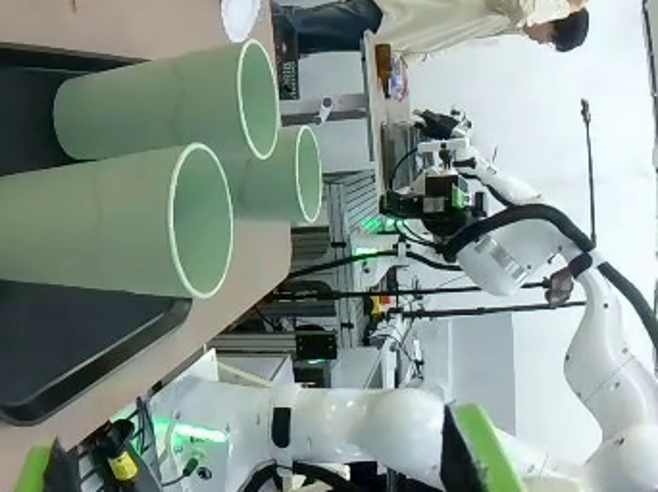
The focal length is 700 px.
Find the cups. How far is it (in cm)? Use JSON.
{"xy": [137, 220], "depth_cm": 35.3}
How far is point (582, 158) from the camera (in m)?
3.33
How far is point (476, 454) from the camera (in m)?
0.11
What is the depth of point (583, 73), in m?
3.23
